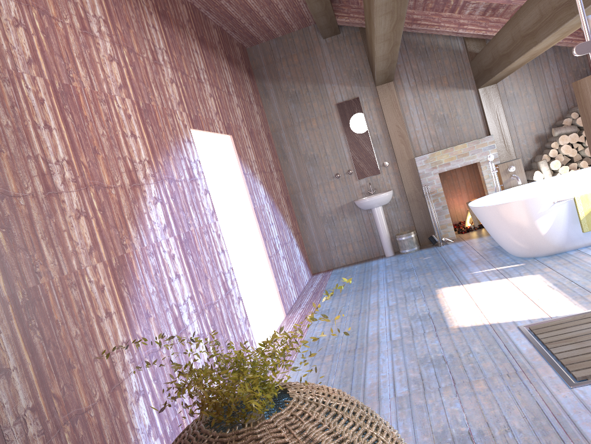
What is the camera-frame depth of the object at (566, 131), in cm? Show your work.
Edges: (551, 132), (578, 128)
Actual span across the view ≈ 36.8 cm
Apparent span = sqrt((578 - 551)^2 + (132 - 128)^2) = 27 px
Focal length ≈ 510 px
Depth = focal length * actual span / apparent span = 510 * 36.8 / 27 = 695.1 cm
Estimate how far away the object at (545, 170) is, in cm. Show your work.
Edges: (540, 160), (548, 178)
Actual span across the view ≈ 26.6 cm
Apparent span = sqrt((548 - 540)^2 + (178 - 160)^2) = 20 px
Depth = focal length * actual span / apparent span = 510 * 26.6 / 20 = 678.3 cm
